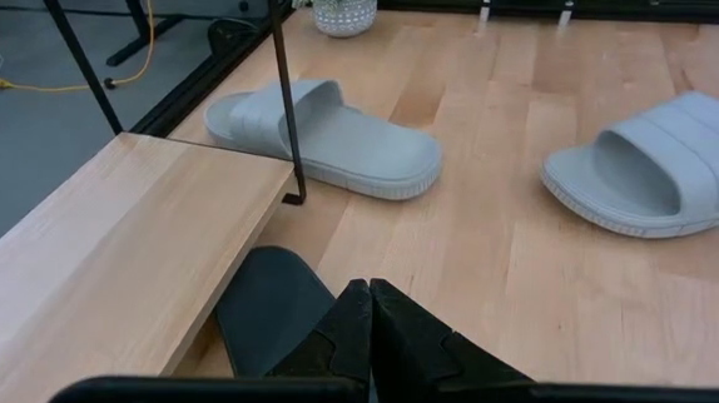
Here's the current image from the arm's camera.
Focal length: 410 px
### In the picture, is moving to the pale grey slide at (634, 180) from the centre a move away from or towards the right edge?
Towards.

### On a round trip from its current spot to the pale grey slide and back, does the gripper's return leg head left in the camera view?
Yes.

